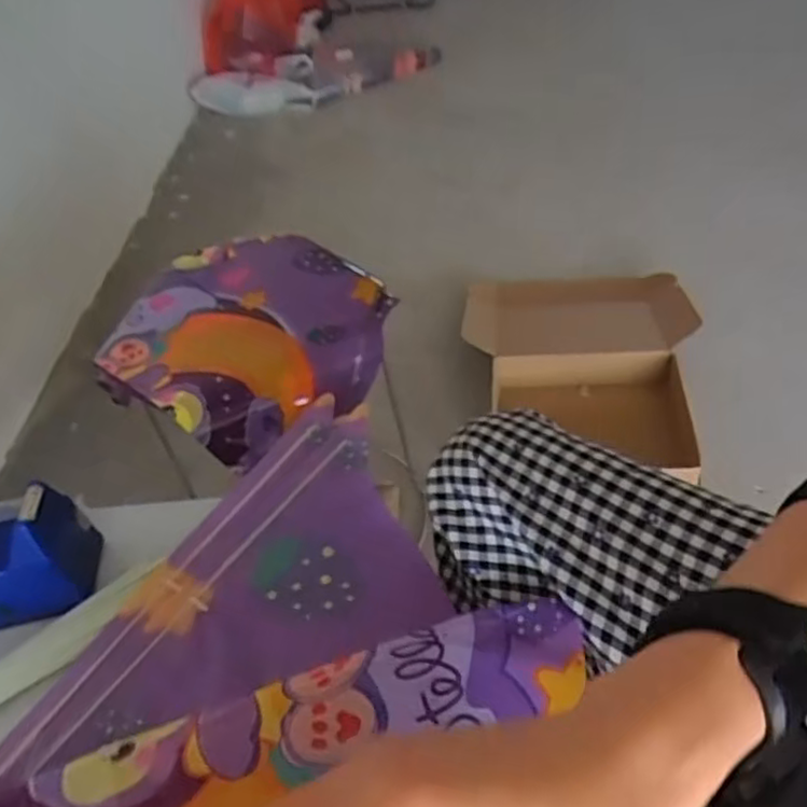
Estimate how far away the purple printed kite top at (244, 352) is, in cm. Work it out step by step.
Endpoints: (153, 283), (359, 404)
Physical size ~ 29.3 cm
Size in pixels = sqrt((359 - 153)**2 + (404 - 283)**2) = 239 px
Focal length ~ 720 px
Distance from the camera = focal length * physical size / size in pixels = 720 * 29.3 / 239 = 88.3 cm
